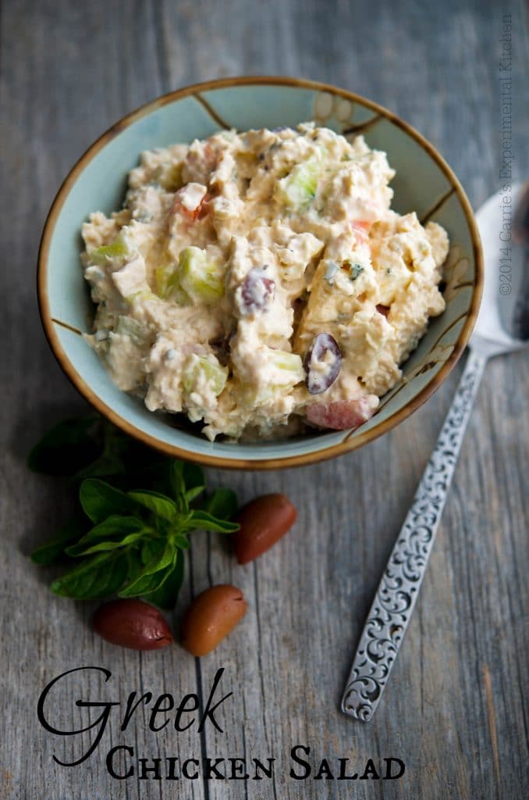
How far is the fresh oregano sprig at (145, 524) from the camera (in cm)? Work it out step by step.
Endpoints: (31, 454), (236, 528)
Physical size ≈ 7.1 cm
Size in pixels = sqrt((236 - 31)^2 + (528 - 454)^2) = 218 px
Focal length ≈ 1490 px
Depth = focal length * physical size / size in pixels = 1490 * 7.1 / 218 = 48.5 cm
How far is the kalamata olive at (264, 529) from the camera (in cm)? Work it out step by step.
Endpoints: (233, 551), (290, 501)
Physical size ≈ 2.5 cm
Size in pixels = sqrt((290 - 233)^2 + (551 - 501)^2) = 76 px
Depth = focal length * physical size / size in pixels = 1490 * 2.5 / 76 = 49.0 cm
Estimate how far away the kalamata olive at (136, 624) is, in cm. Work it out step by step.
Endpoints: (92, 621), (172, 637)
Physical size ≈ 2.6 cm
Size in pixels = sqrt((172 - 92)^2 + (637 - 621)^2) = 82 px
Depth = focal length * physical size / size in pixels = 1490 * 2.6 / 82 = 47.2 cm
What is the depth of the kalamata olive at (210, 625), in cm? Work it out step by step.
Endpoints: (238, 588), (183, 647)
Physical size ≈ 2.6 cm
Size in pixels = sqrt((238 - 183)^2 + (647 - 588)^2) = 81 px
Depth = focal length * physical size / size in pixels = 1490 * 2.6 / 81 = 47.8 cm
